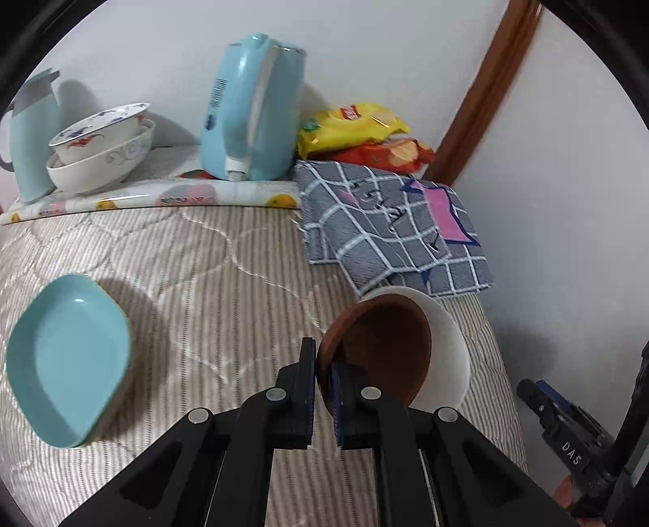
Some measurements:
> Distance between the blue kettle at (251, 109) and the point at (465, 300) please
Approximately 361 mm
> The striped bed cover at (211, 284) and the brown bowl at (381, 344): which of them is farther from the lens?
The striped bed cover
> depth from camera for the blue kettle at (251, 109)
Approximately 195 mm
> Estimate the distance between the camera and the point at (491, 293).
Approximately 419 mm
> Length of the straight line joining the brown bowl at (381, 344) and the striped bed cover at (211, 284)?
Approximately 175 mm
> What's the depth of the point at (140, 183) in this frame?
Approximately 251 mm
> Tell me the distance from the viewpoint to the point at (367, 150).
Approximately 335 mm
